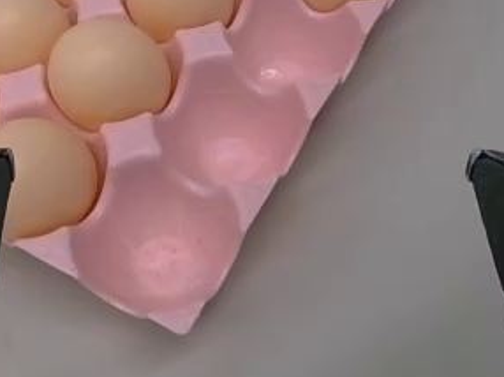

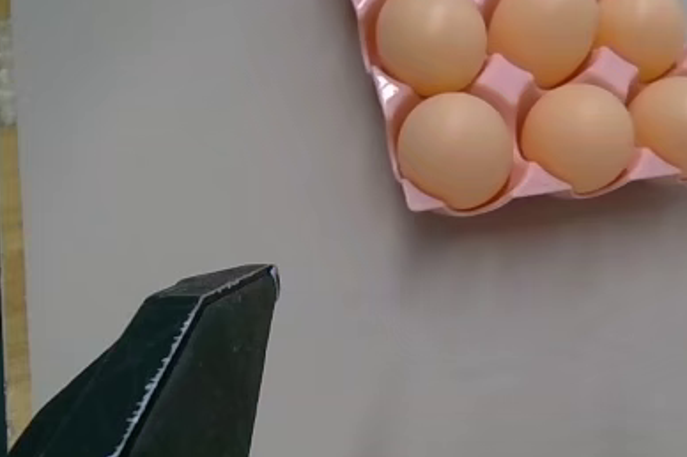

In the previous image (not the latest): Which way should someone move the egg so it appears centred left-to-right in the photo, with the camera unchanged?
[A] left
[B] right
[B]
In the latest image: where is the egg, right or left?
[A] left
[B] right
[B]
